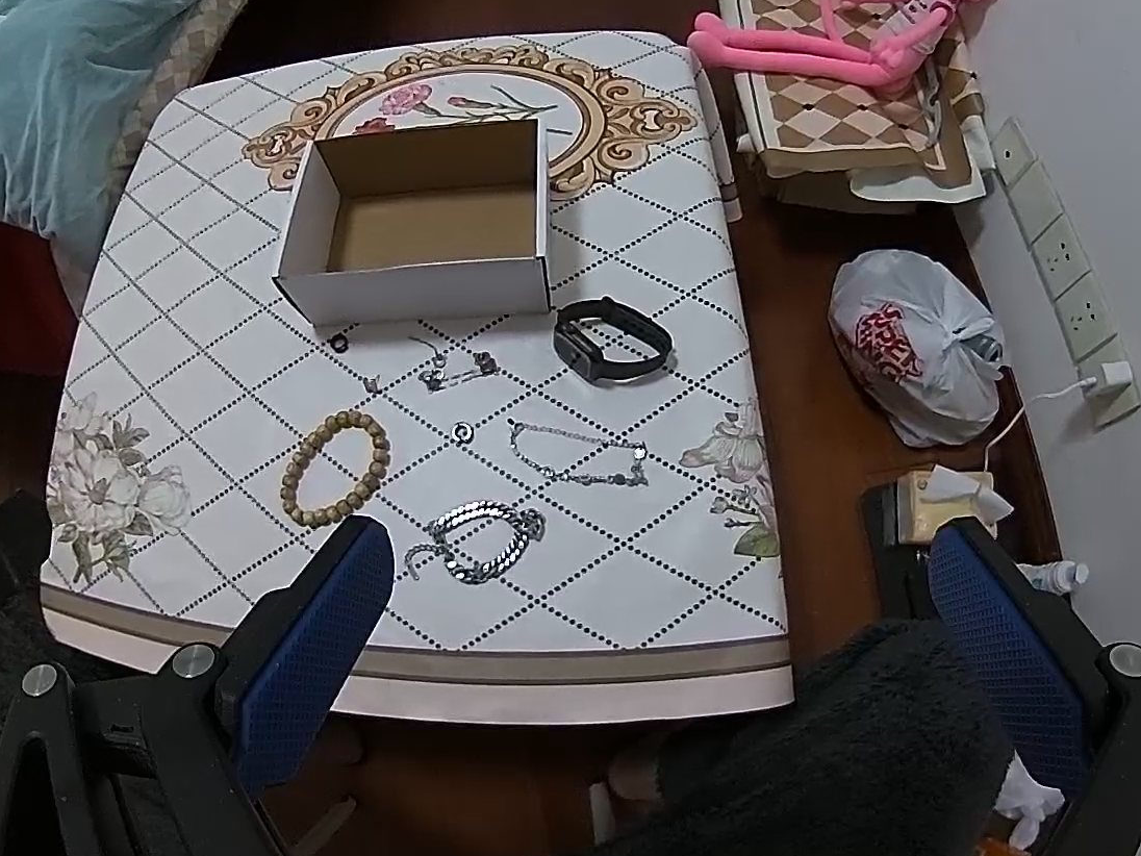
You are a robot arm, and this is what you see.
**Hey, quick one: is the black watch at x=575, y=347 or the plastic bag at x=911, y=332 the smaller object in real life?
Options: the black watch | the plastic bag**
the black watch

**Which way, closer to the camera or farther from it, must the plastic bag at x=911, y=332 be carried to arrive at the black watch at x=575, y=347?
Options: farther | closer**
closer

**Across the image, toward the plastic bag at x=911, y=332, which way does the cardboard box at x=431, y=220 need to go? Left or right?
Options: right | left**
right

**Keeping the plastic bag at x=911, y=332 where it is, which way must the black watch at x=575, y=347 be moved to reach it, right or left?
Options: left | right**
right

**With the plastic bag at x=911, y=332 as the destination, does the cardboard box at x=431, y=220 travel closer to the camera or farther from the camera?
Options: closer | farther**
farther

